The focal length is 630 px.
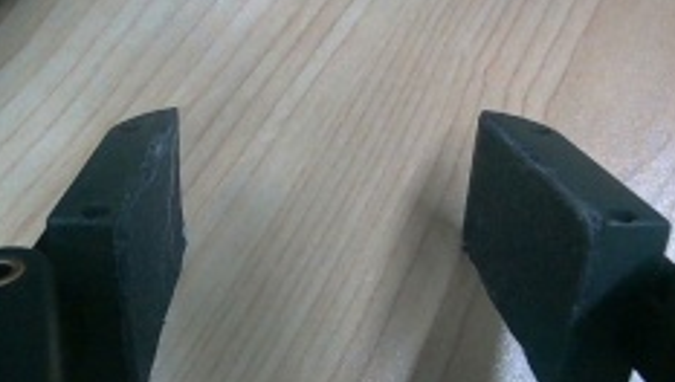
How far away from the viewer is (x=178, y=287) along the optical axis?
0.105 metres

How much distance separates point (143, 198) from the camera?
7.4cm

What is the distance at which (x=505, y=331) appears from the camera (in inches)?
4.15

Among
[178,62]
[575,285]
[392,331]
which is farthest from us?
[178,62]

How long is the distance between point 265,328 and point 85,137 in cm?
5.0

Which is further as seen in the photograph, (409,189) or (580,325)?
(409,189)

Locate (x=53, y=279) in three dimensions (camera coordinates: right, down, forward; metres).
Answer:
(-0.030, 0.009, 0.063)

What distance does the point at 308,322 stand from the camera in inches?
4.09

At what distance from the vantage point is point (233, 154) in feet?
0.381

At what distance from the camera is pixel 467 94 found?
0.409ft

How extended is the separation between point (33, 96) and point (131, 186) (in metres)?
0.062

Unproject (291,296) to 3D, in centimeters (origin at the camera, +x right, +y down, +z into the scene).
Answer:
(-0.8, 1.7, 10.6)

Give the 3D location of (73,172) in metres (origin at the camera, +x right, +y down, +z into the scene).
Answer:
(-0.049, -0.003, 0.113)

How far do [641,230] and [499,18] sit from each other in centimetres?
7.5

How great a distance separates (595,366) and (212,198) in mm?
65

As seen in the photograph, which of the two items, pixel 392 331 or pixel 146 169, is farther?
pixel 392 331

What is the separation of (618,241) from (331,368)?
4.9 centimetres

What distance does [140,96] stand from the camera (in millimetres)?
121

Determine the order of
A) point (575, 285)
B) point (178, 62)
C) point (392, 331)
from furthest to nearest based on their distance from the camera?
1. point (178, 62)
2. point (392, 331)
3. point (575, 285)

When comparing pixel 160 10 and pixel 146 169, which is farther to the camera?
pixel 160 10

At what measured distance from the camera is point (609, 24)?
13.4 cm

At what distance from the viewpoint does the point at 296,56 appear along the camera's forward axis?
0.127m
